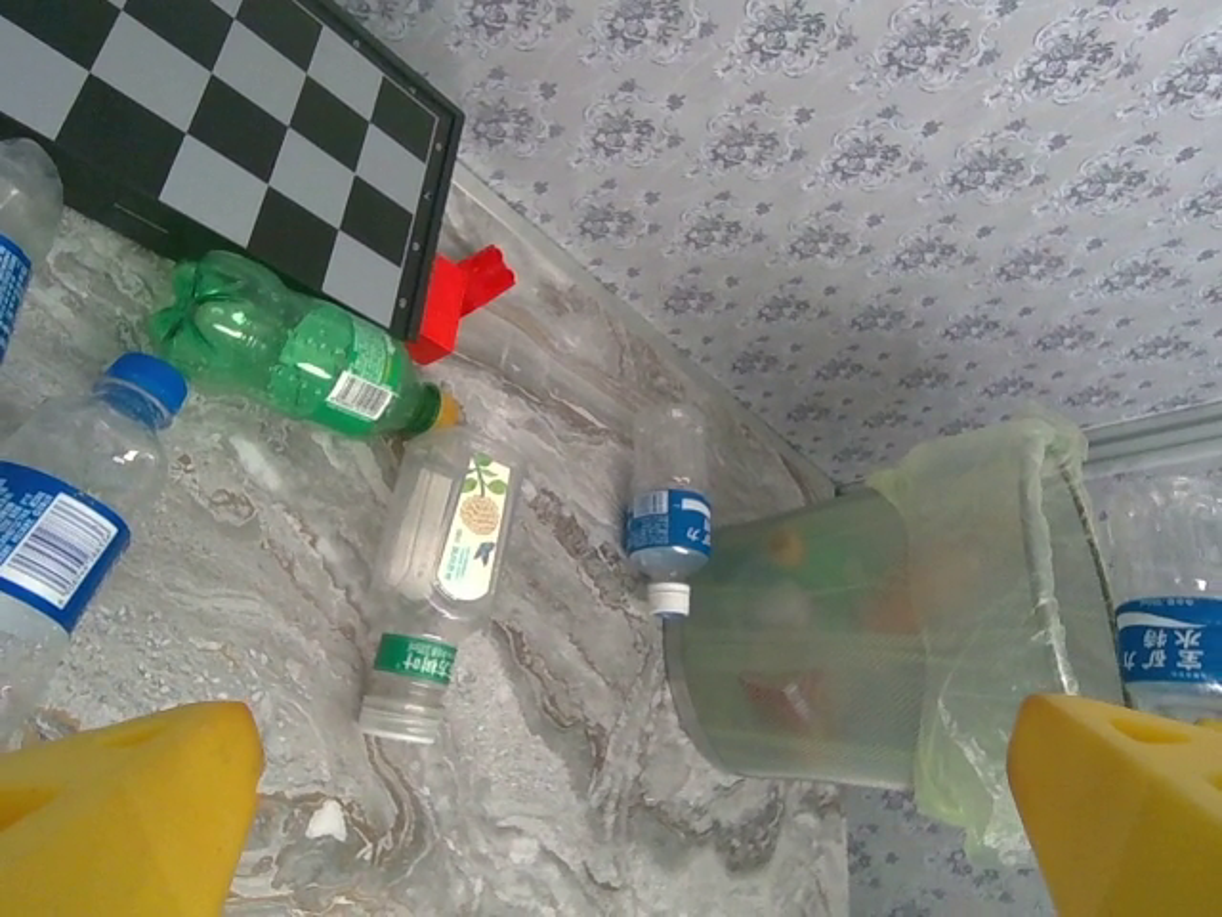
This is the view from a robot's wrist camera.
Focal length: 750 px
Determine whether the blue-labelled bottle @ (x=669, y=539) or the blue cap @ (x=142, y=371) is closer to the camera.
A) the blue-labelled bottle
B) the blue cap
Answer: B
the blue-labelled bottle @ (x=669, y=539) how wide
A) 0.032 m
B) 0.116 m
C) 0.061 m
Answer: C
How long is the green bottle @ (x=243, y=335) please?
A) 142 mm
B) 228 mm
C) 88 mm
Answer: A
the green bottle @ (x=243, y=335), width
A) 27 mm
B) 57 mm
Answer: B
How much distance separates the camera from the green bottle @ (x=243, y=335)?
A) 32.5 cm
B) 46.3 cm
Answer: A
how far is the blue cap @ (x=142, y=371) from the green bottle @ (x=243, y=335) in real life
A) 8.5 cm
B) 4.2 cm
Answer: B
